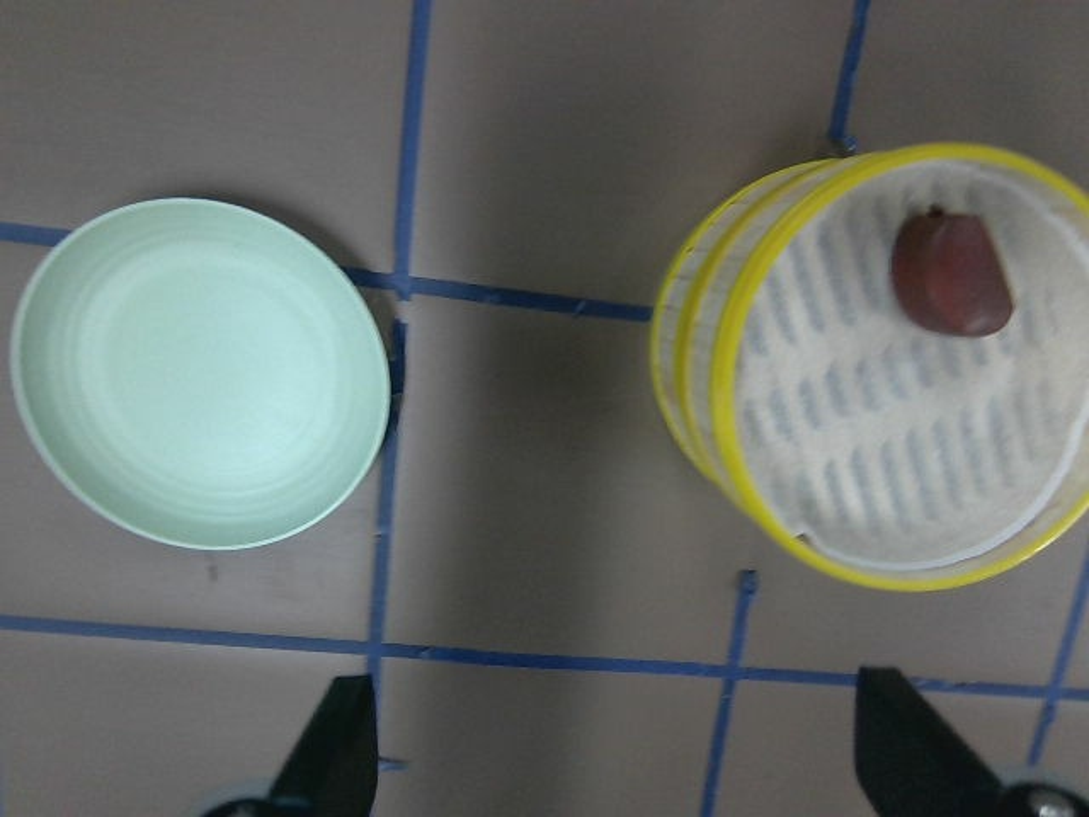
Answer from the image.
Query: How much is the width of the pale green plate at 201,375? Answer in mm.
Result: 200
